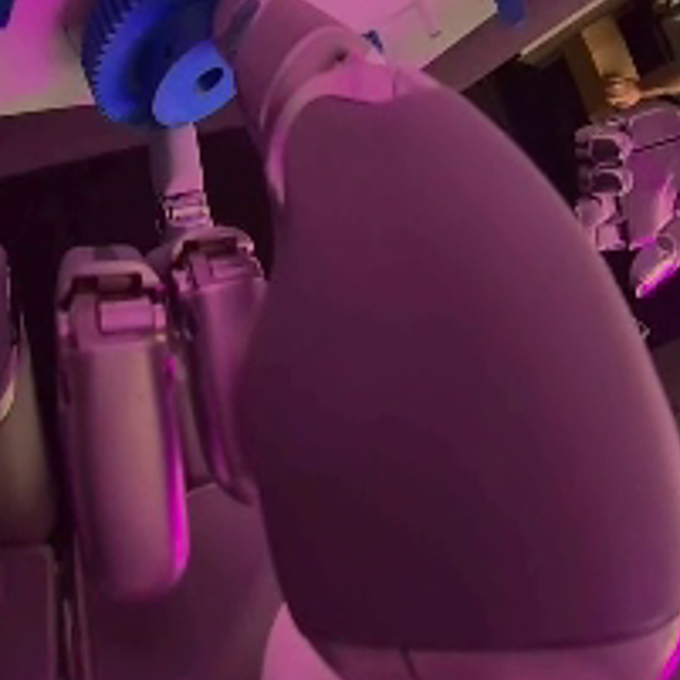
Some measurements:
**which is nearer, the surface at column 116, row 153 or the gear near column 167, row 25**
The gear near column 167, row 25.

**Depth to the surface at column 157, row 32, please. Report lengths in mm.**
98 mm.

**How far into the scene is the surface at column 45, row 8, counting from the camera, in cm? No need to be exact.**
9 cm.

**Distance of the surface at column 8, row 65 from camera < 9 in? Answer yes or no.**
Yes.

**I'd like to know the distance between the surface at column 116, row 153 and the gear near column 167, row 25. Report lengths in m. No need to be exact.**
0.13 m.

